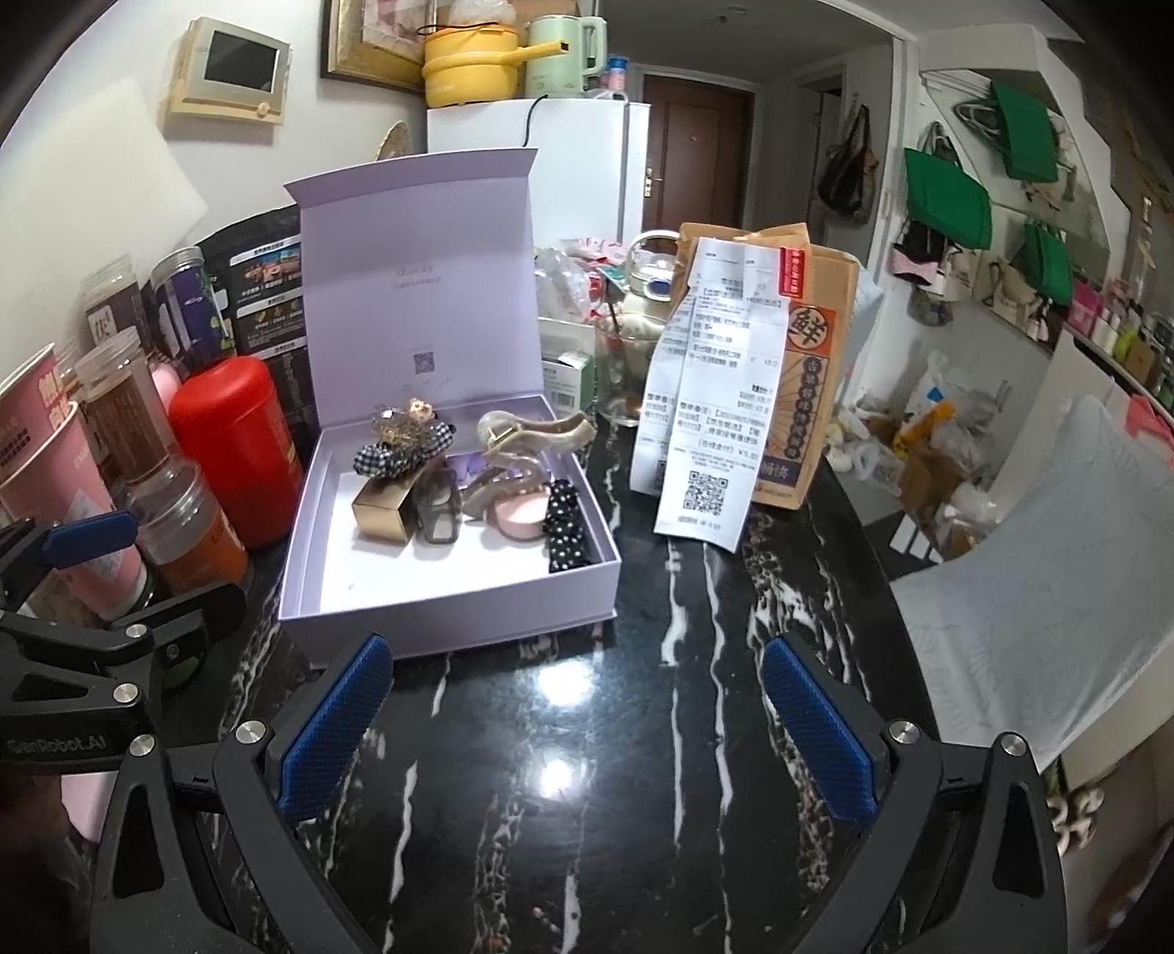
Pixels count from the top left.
Query: To grasp the pink round compact near [519, 518], what opening width is needed? No need to be exact. Say it as you would aloud.
Result: Four centimetres.
Query: Based on this photo, what's the distance between the lilac gift box near [417, 253] and the red canister near [226, 415]? No need to be exact. Say it as you would aloud.
Result: Twenty-two centimetres.
